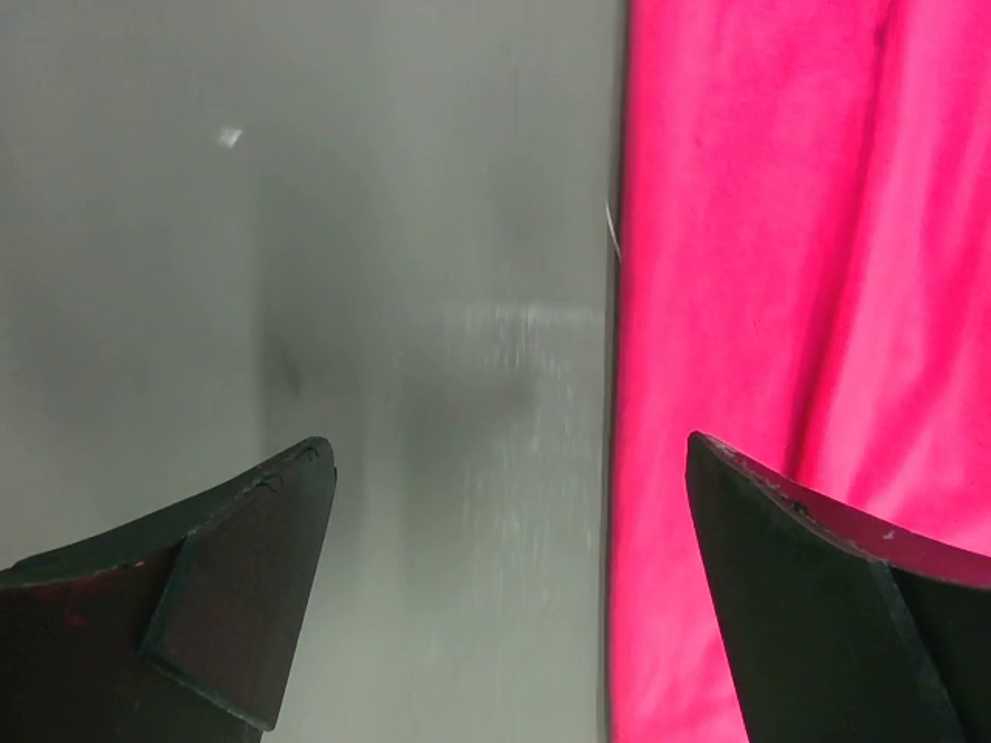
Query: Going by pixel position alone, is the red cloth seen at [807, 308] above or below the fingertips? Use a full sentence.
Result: The red cloth seen at [807, 308] appears above the fingertips in the camera image.
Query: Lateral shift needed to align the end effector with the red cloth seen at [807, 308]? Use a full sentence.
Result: The TCP must translate sideways to align with the red cloth, by 10.7 cm right.
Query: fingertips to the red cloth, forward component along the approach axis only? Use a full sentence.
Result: Along the tool axis, the red cloth sits beyond the tool tip by 7.5 cm.
